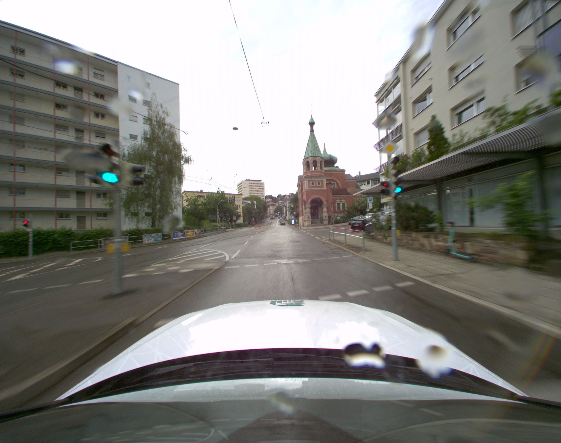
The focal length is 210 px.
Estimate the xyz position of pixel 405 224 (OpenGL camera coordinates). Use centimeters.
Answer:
(587, -20, -1014)

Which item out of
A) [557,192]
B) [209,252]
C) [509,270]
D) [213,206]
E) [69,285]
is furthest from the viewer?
[213,206]

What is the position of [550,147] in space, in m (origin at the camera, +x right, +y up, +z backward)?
(9.02, 2.43, -7.10)

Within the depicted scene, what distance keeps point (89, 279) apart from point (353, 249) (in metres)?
9.82

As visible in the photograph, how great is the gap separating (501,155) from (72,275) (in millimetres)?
15284

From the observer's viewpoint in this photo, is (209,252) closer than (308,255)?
No

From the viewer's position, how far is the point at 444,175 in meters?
11.4

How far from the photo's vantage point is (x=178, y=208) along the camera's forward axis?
3324cm

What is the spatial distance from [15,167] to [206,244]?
26208mm

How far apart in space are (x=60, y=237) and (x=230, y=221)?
159 ft

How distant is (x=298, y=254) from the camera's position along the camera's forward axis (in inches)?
373

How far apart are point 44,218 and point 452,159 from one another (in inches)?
1565

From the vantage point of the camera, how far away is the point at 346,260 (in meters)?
7.99

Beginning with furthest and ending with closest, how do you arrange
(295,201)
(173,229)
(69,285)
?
(295,201), (173,229), (69,285)

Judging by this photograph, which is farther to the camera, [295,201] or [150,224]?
[295,201]

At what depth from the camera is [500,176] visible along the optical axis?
875cm

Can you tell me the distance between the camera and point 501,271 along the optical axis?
17.0ft

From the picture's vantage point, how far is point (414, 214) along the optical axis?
9.31m

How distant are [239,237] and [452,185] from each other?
1669 centimetres

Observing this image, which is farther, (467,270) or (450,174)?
(450,174)

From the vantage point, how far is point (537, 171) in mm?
7314

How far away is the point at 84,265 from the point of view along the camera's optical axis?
943 centimetres

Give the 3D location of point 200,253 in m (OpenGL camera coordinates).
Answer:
(-4.27, -1.66, -10.72)
